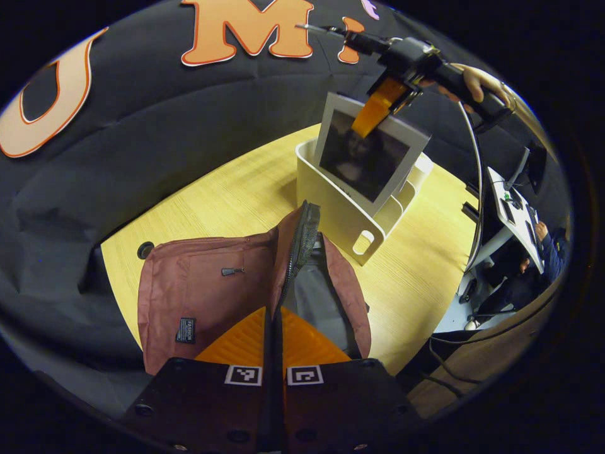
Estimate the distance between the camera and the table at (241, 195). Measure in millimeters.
527
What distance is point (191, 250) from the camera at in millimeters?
302
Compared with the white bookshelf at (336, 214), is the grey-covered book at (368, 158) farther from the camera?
nope
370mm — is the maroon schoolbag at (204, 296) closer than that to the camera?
yep
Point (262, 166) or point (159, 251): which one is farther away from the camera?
point (262, 166)
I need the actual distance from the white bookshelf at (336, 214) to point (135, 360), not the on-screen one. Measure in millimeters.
635
